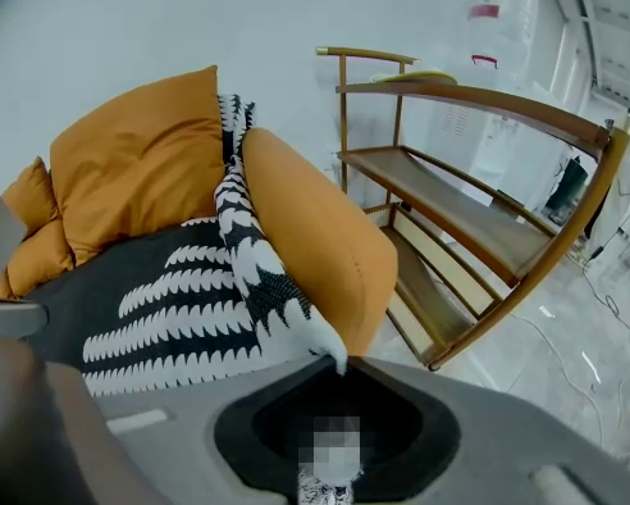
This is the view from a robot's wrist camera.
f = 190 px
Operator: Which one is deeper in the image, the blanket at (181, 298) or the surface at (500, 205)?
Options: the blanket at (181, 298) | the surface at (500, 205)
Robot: the surface at (500, 205)
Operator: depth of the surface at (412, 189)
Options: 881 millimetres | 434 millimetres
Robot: 434 millimetres
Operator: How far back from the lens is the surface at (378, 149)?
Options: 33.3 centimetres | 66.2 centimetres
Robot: 66.2 centimetres
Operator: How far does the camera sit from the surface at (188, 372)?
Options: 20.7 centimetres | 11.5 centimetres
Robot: 20.7 centimetres
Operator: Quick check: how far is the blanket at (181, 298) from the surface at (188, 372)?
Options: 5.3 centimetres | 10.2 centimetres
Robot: 10.2 centimetres
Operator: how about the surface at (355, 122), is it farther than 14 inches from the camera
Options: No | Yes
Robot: Yes
